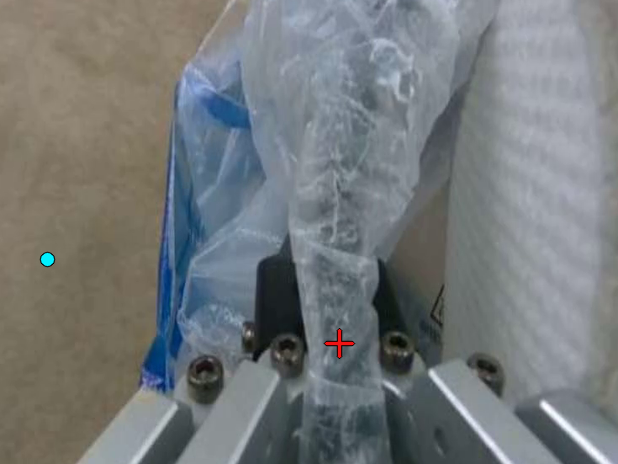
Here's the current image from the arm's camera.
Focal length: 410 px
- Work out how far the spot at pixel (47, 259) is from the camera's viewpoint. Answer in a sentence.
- The spot at pixel (47, 259) lies at roughly 376 mm from the camera.
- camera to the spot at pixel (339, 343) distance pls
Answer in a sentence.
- The distance between the camera and the spot at pixel (339, 343) comes out to 103 mm.
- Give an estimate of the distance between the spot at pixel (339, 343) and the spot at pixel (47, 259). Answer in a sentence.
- From the spot at pixel (339, 343) to the spot at pixel (47, 259) it is 381 mm.
